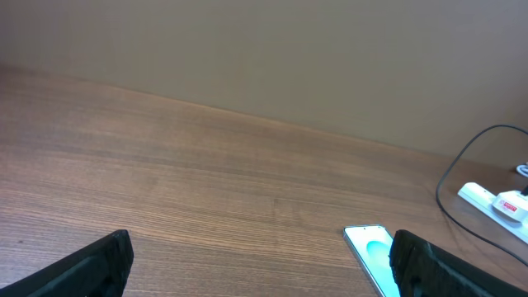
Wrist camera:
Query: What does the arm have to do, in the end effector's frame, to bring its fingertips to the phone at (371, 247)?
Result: 13.7 cm to the right, 19.1 cm down, 18.0 cm forward
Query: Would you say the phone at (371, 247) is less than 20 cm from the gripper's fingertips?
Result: No
